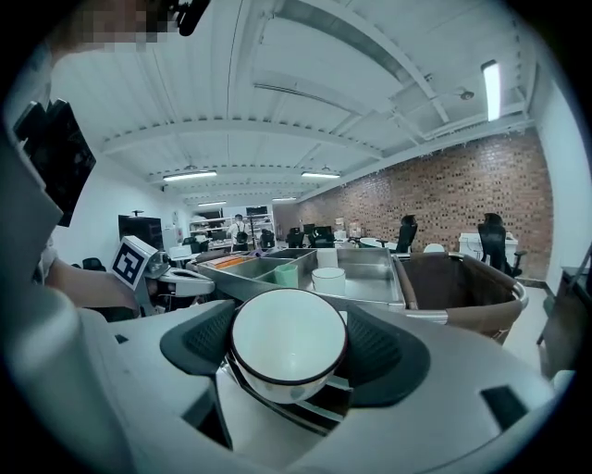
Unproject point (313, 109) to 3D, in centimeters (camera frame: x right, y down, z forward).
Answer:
(31.6, -185.6, 164.4)

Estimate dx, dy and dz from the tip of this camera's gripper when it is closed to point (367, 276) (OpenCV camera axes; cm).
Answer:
(29.4, 10.3, 37.2)

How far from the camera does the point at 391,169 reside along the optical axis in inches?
112.06

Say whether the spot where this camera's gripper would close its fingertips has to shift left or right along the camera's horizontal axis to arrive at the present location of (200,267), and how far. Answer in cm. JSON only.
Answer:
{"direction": "left", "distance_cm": 41.8}

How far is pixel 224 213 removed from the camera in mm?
4689

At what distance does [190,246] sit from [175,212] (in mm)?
1670

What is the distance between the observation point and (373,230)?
11.916ft

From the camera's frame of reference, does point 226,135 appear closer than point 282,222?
Yes

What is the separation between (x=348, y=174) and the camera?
4.095 metres

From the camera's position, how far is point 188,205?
4.347 metres

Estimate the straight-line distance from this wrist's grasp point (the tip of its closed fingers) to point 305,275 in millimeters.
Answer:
484

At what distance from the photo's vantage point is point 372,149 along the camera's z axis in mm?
2806

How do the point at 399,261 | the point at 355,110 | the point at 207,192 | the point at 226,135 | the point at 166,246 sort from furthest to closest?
1. the point at 207,192
2. the point at 166,246
3. the point at 226,135
4. the point at 355,110
5. the point at 399,261

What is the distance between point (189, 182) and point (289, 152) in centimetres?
327.4

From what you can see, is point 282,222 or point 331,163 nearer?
point 331,163

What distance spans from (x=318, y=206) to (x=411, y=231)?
11.619 ft

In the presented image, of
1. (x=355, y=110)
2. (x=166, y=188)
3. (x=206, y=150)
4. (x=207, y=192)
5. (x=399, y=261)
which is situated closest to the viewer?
(x=399, y=261)

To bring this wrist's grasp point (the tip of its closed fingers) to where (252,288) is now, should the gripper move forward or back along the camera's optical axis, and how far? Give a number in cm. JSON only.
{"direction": "forward", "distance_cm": 24.9}

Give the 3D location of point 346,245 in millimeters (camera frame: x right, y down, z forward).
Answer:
(1358, 268, 3333)

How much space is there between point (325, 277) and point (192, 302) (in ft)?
0.954

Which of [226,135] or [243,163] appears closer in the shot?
[226,135]

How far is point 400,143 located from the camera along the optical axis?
242.5cm

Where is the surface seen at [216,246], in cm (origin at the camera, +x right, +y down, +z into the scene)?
(-276.1, 43.1, 478.2)

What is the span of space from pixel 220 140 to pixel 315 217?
13.132 ft

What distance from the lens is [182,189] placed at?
3.933m

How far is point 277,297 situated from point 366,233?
4.370 meters

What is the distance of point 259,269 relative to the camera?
2.117 ft
